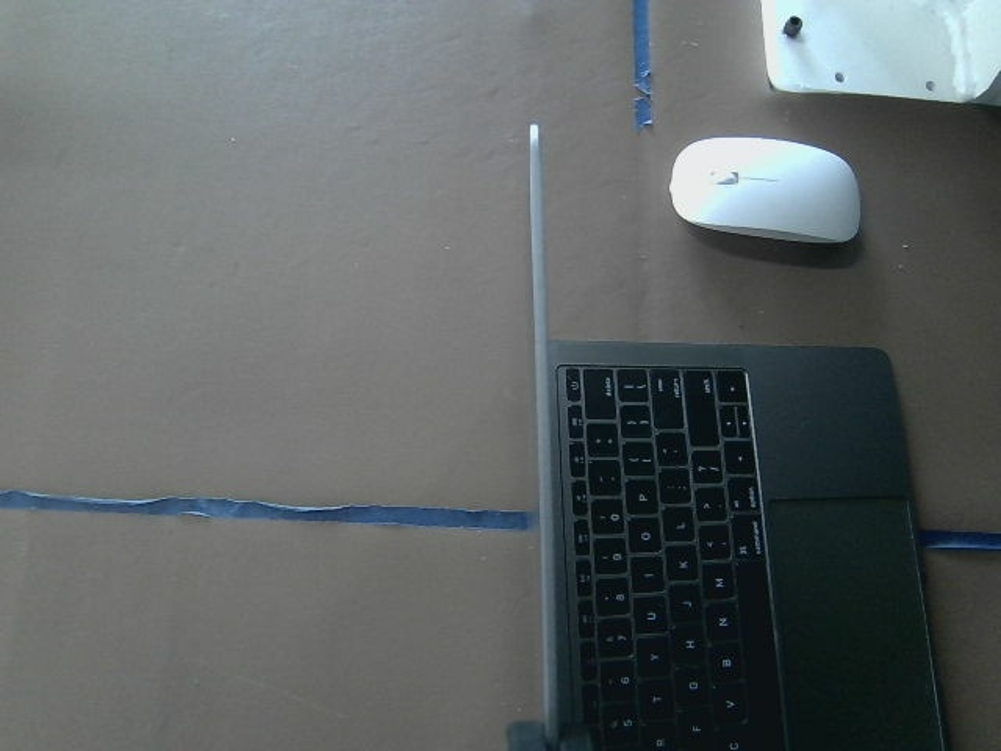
the mouse seen at (x=773, y=188) end-to-end length = 0.109 m
width of the mouse seen at (x=773, y=188) = 0.057 m
camera range to the mouse seen at (x=773, y=188) = 0.411 m
